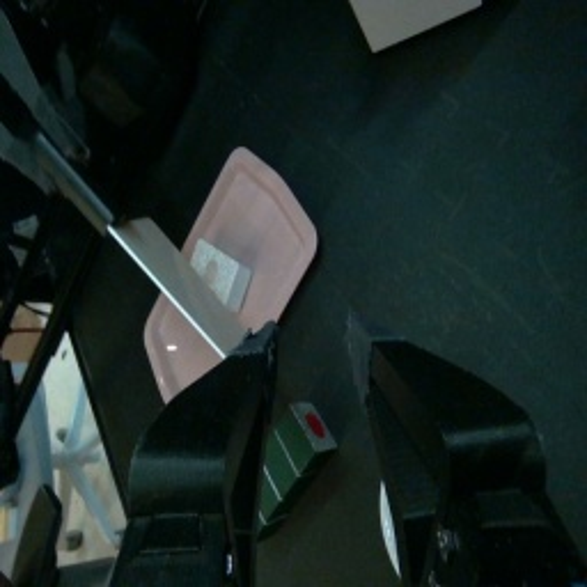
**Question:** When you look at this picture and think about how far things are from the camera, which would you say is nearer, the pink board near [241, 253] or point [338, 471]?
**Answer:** point [338, 471]

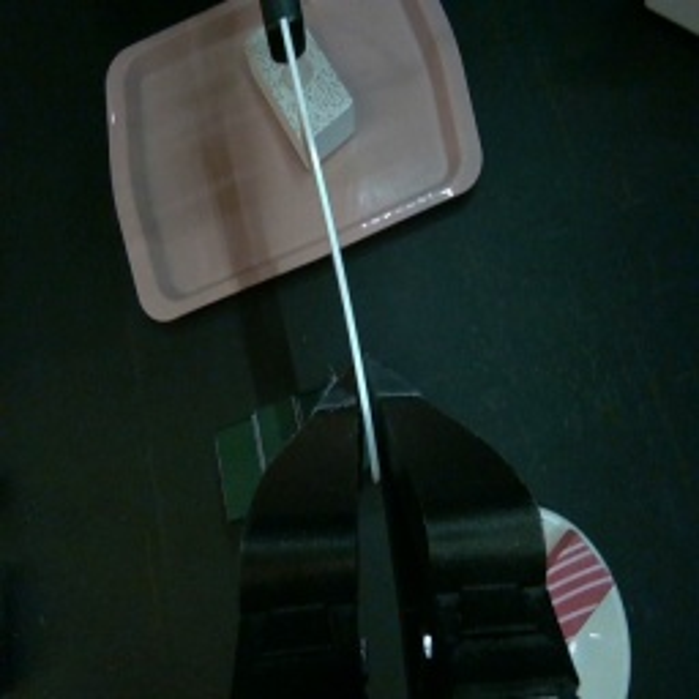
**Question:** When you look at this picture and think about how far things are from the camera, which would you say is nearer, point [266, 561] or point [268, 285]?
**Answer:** point [266, 561]

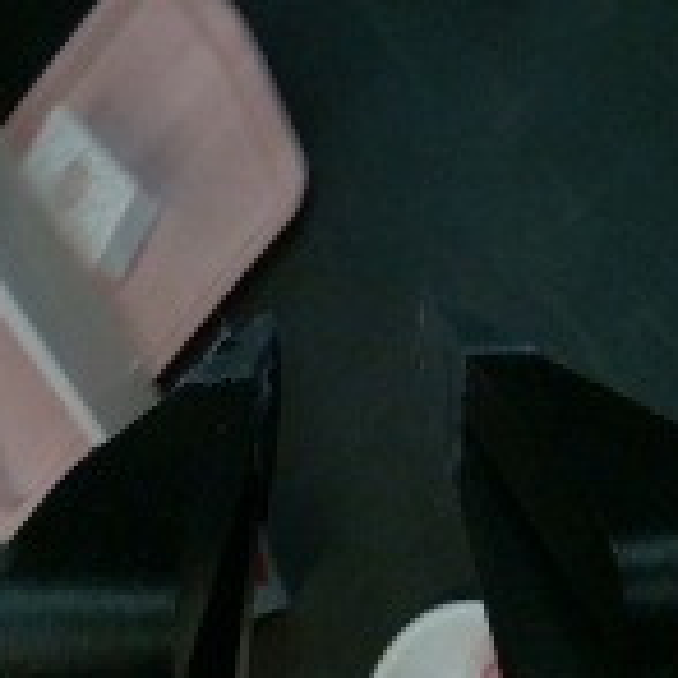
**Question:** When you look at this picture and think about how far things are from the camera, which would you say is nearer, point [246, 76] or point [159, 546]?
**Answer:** point [159, 546]

